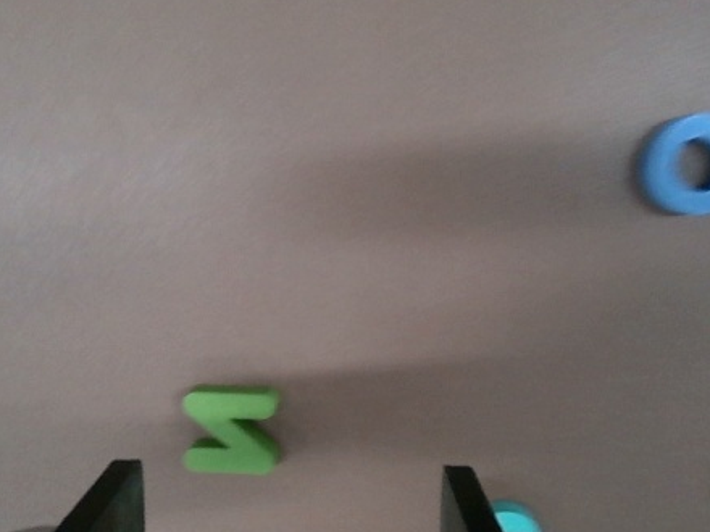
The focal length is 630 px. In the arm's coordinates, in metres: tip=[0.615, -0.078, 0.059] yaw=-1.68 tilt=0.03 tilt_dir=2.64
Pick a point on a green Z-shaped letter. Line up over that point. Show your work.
Green Z-shaped letter: pixel (233, 431)
Spot straight below the gripper: (304, 421)
Error right in the picture ~ -0.024 m
Error up in the picture ~ -0.001 m
Picture right, in the arm's axes = (cos(yaw), sin(yaw)) = (cos(-1.68), sin(-1.68)) = (-0.109, -0.994)
Picture up, in the arm's axes = (-sin(yaw), cos(yaw)) = (0.994, -0.109)
Move = error right * picture right + error up * picture up = -0.024 * (-0.109, -0.994) + (-0.001) * (0.994, -0.109) = (0.002, 0.024) m
New position = tip + move = (0.615, -0.078) + (0.002, 0.024) = (0.617, -0.054) m
Distance to move = sqrt(0.002**2 + 0.024**2) = 0.024 m
Lined up before moving (within 0.02 m)? 0.024 >= 0.02, so no
